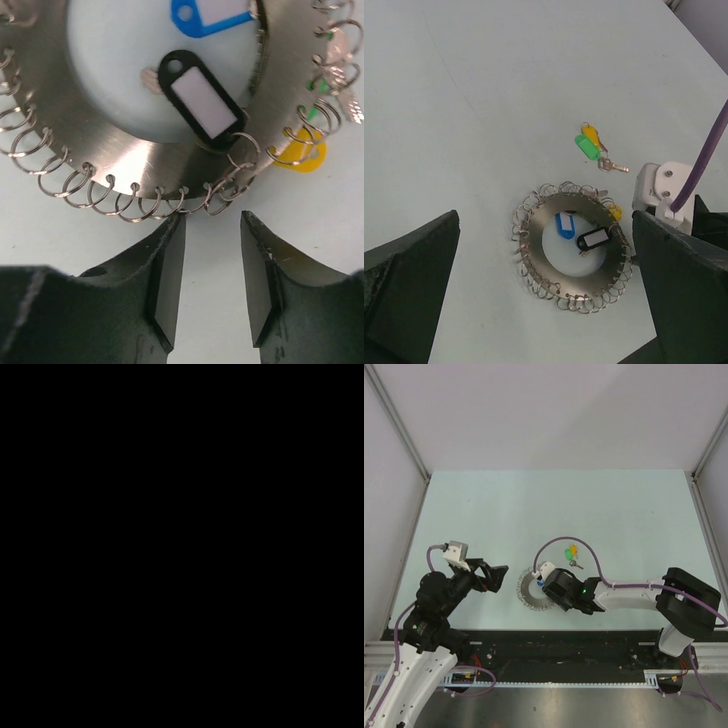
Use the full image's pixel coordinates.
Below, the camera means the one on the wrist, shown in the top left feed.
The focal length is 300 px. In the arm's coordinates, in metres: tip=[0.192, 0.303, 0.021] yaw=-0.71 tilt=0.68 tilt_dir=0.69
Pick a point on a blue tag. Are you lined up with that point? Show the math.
Blue tag: at (211, 15)
Where the gripper would land if lowered straight down: (211, 213)
Gap right in the image ~ 0.000 m
Gap up in the image ~ 0.094 m
Image right, in the arm's axes = (cos(yaw), sin(yaw)) = (cos(-0.71), sin(-0.71)) = (0.758, -0.652)
Image up, in the arm's axes = (-sin(yaw), cos(yaw)) = (0.652, 0.758)
Move = gap right * image right + gap up * image up = 0.000 * (0.758, -0.652) + 0.094 * (0.652, 0.758) = (0.061, 0.071) m
Target = tip + move = (0.192, 0.303) + (0.061, 0.071) = (0.253, 0.374) m
Distance to move = sqrt(0.061**2 + 0.071**2) = 0.094 m
Lined up (within 0.02 m)? 0.094 >= 0.02, so no
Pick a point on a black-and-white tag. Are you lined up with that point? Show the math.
Black-and-white tag: at (201, 102)
Where the gripper would land if lowered straight down: (211, 213)
Gap right in the image ~ -0.006 m
Gap up in the image ~ 0.056 m
Image right, in the arm's axes = (cos(yaw), sin(yaw)) = (cos(-0.71), sin(-0.71)) = (0.758, -0.652)
Image up, in the arm's axes = (-sin(yaw), cos(yaw)) = (0.652, 0.758)
Move = gap right * image right + gap up * image up = -0.006 * (0.758, -0.652) + 0.056 * (0.652, 0.758) = (0.032, 0.046) m
Target = tip + move = (0.192, 0.303) + (0.032, 0.046) = (0.224, 0.349) m
Distance to move = sqrt(0.032**2 + 0.046**2) = 0.056 m
Lined up (within 0.02 m)? 0.056 >= 0.02, so no
